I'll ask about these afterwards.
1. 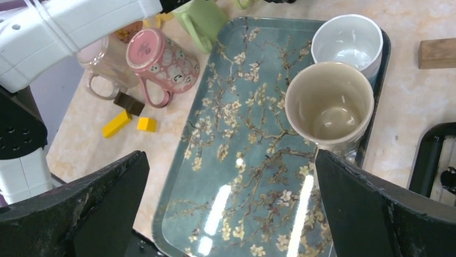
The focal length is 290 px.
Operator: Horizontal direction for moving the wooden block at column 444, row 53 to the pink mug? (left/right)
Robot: left
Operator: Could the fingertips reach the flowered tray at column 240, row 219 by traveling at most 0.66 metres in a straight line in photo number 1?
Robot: yes
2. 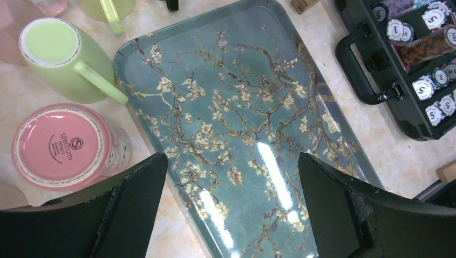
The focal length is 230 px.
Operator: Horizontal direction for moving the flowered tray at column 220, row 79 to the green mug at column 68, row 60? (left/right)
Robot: left
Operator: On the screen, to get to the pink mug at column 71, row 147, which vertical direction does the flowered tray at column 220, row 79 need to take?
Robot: down
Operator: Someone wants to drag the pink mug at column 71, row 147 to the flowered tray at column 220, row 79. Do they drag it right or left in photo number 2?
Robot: right
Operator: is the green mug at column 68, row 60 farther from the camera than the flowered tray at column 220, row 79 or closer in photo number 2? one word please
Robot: closer
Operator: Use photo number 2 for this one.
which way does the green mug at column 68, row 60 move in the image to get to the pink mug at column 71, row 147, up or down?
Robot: down
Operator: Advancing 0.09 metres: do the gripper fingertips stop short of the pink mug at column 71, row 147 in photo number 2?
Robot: no
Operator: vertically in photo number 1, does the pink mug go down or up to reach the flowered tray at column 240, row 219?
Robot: down
